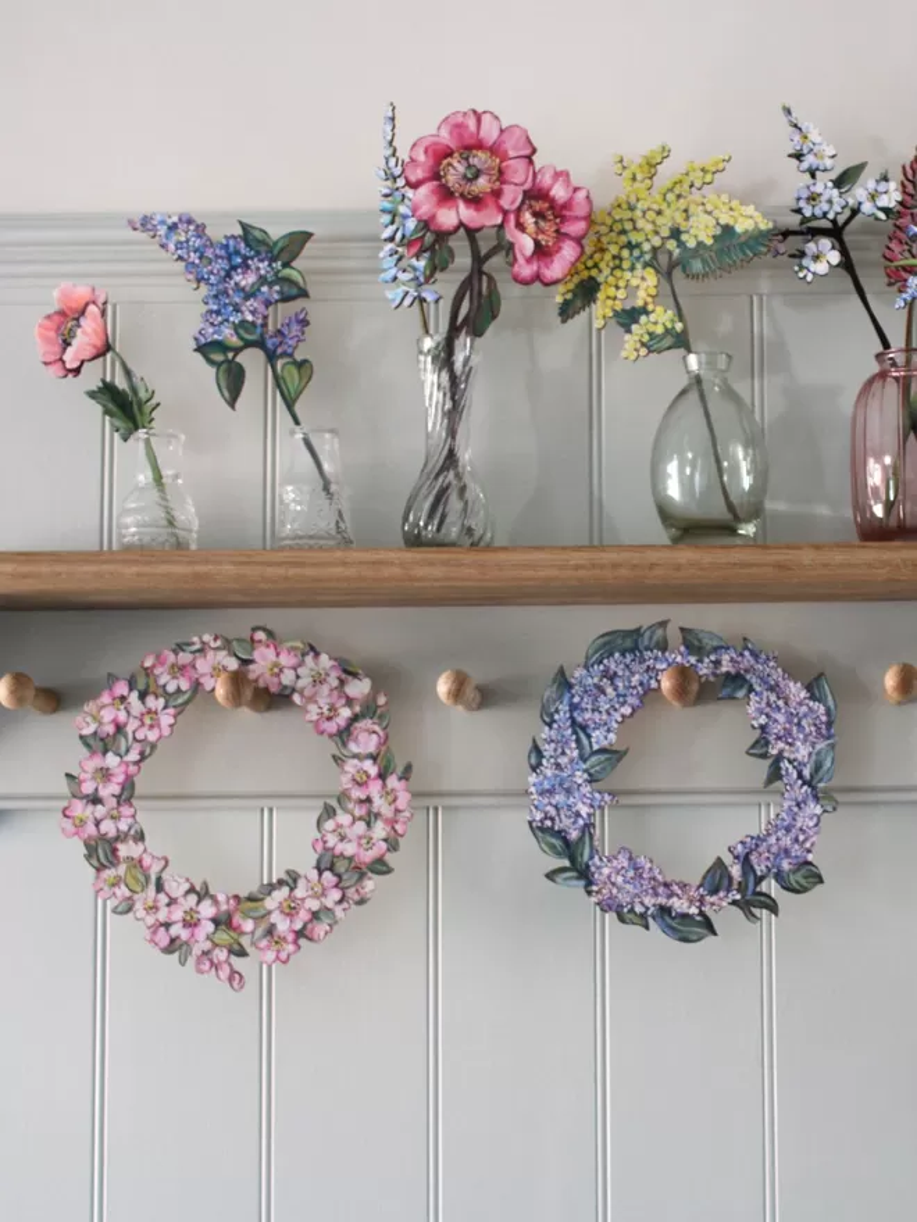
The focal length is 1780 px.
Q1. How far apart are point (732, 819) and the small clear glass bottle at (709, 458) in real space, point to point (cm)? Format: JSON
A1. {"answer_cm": 26.6}

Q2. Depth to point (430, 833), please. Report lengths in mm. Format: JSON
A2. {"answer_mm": 1283}

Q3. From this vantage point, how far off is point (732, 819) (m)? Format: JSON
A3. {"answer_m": 1.282}

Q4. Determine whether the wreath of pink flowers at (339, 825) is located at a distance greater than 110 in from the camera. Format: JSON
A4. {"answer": false}

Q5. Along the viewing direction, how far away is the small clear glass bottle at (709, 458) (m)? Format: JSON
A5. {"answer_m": 1.211}

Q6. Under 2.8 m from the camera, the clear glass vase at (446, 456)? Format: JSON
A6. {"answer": true}

